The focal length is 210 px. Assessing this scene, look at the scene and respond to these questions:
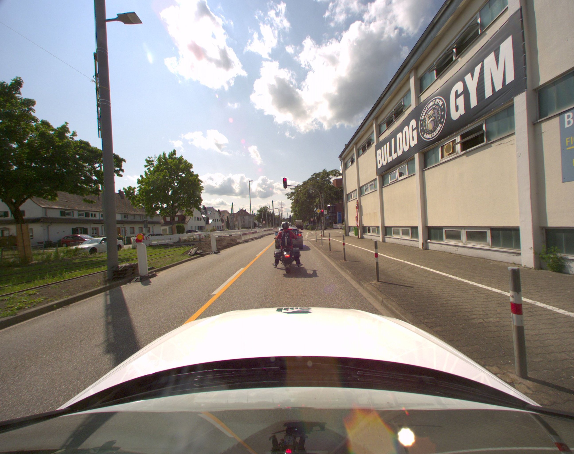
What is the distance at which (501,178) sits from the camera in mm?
5987

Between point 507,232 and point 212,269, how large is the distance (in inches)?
362

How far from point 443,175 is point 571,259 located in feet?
14.6

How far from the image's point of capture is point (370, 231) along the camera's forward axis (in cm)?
1629

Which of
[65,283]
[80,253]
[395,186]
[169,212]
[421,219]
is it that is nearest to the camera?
[65,283]

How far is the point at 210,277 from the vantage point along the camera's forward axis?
6797 millimetres

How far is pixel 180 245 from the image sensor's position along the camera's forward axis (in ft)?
76.7

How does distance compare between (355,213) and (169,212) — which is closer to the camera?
(355,213)

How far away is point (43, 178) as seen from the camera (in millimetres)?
12486

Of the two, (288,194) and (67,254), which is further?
(288,194)

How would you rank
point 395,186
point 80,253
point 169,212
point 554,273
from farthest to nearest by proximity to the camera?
point 169,212 > point 80,253 > point 395,186 > point 554,273

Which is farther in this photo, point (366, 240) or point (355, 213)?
point (355, 213)

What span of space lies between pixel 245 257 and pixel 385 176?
31.9 feet

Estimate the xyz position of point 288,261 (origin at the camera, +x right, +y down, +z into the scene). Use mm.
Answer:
(-77, 1067, 6478)

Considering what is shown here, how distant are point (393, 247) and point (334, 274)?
5.69 metres

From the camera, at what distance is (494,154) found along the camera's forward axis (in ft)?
20.2

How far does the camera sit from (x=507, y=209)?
5865mm

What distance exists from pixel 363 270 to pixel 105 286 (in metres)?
7.34

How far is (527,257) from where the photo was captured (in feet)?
17.3

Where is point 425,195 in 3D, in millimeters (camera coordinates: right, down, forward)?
(5844, -1301, 9363)

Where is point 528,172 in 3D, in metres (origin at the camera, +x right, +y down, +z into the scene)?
(5.75, -1.27, 5.20)

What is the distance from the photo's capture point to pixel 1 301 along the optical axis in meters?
5.25

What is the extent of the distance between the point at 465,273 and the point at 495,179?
3.08 meters
